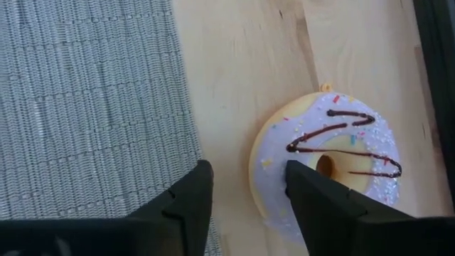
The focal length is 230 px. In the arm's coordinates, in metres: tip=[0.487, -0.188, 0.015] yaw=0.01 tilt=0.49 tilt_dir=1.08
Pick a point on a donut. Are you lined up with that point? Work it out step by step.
Donut: at (325, 131)
Where the gripper would land: (245, 167)
Gap right in the image ~ 0.036 m
Gap up in the image ~ 0.018 m
Image right, in the arm's axes = (cos(yaw), sin(yaw)) = (cos(0.01), sin(0.01)) = (1.000, 0.010)
Image up, in the arm's axes = (-sin(yaw), cos(yaw)) = (-0.010, 1.000)
Move = gap right * image right + gap up * image up = 0.036 * (1.000, 0.010) + 0.018 * (-0.010, 1.000) = (0.036, 0.018) m
Goal = tip + move = (0.487, -0.188) + (0.036, 0.018) = (0.523, -0.170) m
Distance to move = sqrt(0.036**2 + 0.018**2) = 0.040 m
Lined up (within 0.02 m)? 0.040 >= 0.02, so no
